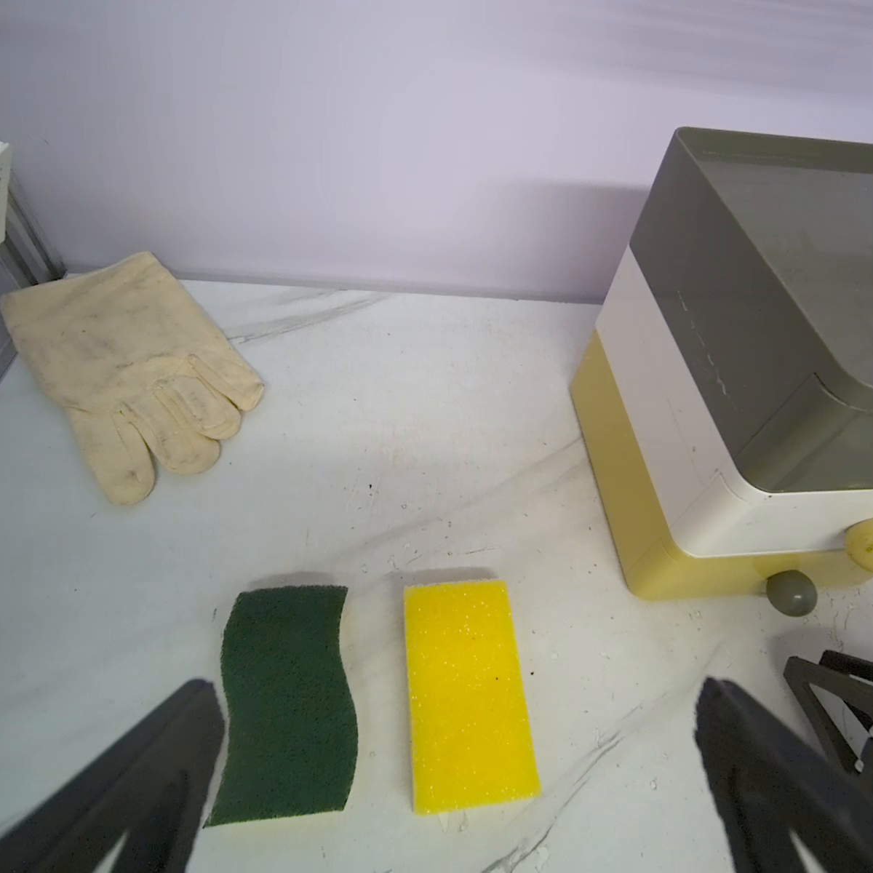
Operator: Which is closer to the manipulator's fingertips, the cream glove located at x=129, y=356 or the yellow sponge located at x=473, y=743?
Robot: the yellow sponge
